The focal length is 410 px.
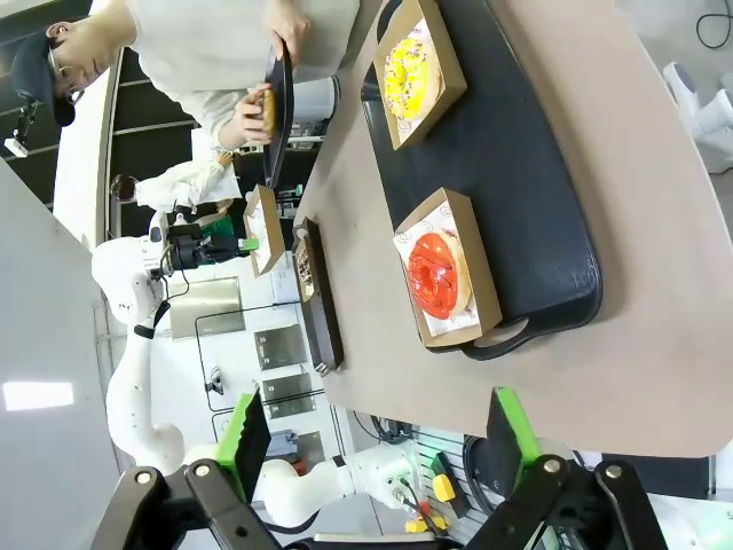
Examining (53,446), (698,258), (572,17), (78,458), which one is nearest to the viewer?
(698,258)

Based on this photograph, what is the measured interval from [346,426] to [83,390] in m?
2.906

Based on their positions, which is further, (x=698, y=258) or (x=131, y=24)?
(x=131, y=24)

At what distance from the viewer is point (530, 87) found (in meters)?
0.279

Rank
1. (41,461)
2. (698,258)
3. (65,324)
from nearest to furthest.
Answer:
(698,258) → (41,461) → (65,324)

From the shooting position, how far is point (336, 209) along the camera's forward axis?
857mm

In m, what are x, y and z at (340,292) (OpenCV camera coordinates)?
(-0.059, 0.018, 0.911)

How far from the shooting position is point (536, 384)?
0.350 m

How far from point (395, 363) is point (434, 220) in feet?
1.049

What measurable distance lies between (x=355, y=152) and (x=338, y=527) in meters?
4.605

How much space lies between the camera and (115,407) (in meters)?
0.781

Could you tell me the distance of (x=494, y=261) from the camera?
14.97 inches

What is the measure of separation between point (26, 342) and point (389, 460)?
2.618 metres

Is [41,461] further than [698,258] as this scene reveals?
Yes

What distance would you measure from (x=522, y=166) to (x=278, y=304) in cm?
452.4

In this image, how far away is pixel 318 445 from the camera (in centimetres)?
447.7

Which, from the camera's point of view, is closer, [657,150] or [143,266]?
[657,150]

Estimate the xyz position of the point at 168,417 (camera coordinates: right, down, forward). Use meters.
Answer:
(-2.131, 1.427, 3.929)

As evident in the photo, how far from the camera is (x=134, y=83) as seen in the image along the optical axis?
418.7 cm

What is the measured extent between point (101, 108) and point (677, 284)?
17.141ft

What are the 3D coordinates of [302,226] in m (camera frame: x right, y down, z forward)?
(-0.172, -0.155, 1.081)

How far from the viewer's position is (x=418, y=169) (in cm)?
49.1

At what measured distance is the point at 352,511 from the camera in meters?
4.283
